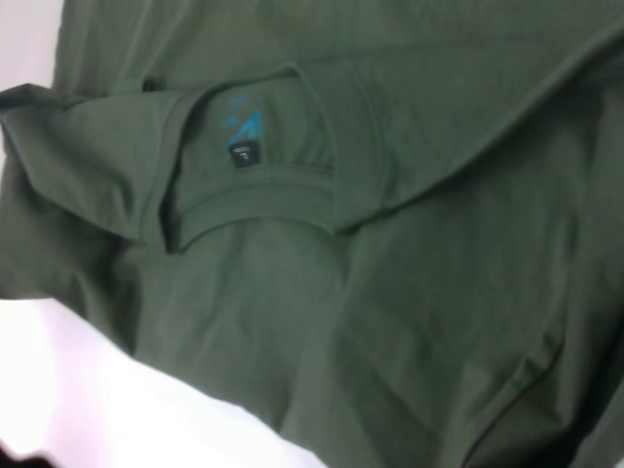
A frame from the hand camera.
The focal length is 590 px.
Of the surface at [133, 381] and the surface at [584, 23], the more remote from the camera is the surface at [133, 381].
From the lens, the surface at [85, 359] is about 0.419 meters away.
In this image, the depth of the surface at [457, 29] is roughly 0.273 meters.
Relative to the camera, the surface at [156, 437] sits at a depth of 0.358 meters.
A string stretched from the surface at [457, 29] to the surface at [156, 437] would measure 0.282 meters.
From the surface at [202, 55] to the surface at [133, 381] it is 0.215 meters.
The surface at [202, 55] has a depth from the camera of 0.385 meters.
